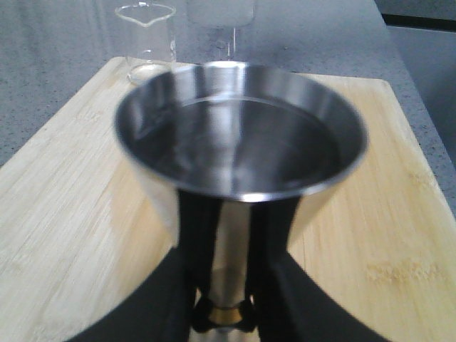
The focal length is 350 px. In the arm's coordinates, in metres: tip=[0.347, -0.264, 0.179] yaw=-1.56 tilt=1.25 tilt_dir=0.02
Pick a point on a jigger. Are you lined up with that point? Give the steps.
Jigger: at (233, 145)
Spot straight below the gripper: (227, 256)
Error right in the image ≈ 0.002 m
Error up in the image ≈ 0.020 m
Image right, in the arm's axes = (cos(yaw), sin(yaw)) = (cos(-1.56), sin(-1.56)) = (0.011, -1.000)
Image up, in the arm's axes = (-sin(yaw), cos(yaw)) = (1.000, 0.011)
Move = error right × image right + error up × image up = 0.002 × (0.011, -1.000) + 0.020 × (1.000, 0.011) = (0.020, -0.002) m
Goal = tip + move = (0.347, -0.264) + (0.020, -0.002) = (0.367, -0.266) m
Length of the move = √(0.020² + (-0.002)²) = 0.02010 m
Lined up (within 0.02 m)? 0.02010 ≥ 0.02, so no
